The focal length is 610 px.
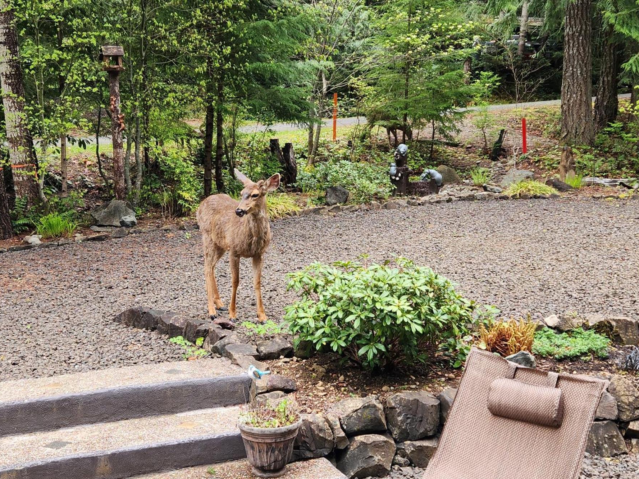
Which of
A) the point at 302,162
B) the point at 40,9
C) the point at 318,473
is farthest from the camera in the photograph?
the point at 302,162

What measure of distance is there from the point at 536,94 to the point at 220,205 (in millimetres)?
19707

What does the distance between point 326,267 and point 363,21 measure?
12.2 m

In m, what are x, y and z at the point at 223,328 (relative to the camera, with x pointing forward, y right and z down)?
(5.34, -0.85, 0.79)

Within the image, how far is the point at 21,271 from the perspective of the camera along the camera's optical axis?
26.0 ft

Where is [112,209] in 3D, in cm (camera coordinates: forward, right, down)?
(1031, -356, -52)

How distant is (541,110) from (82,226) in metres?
15.1

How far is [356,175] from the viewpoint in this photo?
40.1 ft

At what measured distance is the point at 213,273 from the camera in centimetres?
574

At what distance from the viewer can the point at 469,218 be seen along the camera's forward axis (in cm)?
1014

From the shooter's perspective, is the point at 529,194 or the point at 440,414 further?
the point at 529,194

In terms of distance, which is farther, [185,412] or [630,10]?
[630,10]

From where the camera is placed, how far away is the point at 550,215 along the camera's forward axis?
1007 cm

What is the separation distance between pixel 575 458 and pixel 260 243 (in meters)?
2.99

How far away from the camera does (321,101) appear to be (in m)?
14.1

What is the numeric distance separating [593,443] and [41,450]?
11.8ft

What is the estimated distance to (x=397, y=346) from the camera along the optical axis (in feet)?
14.2

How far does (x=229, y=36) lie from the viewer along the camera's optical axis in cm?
1079

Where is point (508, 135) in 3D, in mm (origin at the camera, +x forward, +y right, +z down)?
(17719, 5477, -3017)

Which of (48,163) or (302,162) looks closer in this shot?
(48,163)

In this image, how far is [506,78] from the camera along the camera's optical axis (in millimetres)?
23877

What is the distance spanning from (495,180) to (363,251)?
21.0ft

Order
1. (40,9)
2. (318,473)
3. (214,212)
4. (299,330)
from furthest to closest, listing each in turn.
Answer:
(40,9) → (214,212) → (299,330) → (318,473)
